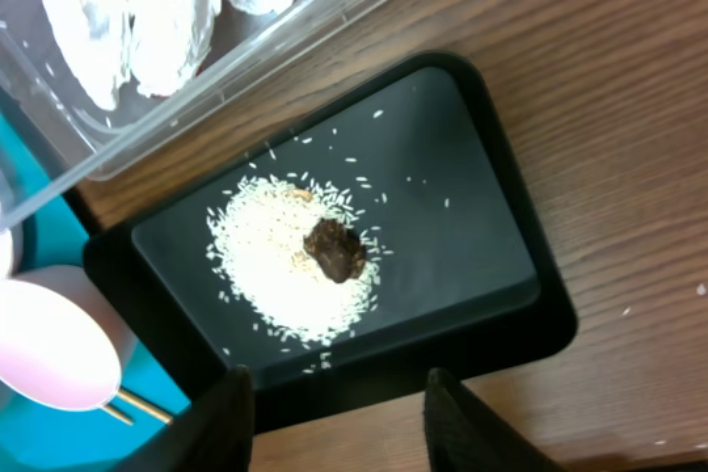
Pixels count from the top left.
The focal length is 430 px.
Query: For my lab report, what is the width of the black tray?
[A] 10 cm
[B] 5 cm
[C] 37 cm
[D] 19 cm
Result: D
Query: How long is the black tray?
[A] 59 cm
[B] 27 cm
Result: B
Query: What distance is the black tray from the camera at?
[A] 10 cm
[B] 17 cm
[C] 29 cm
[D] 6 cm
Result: C
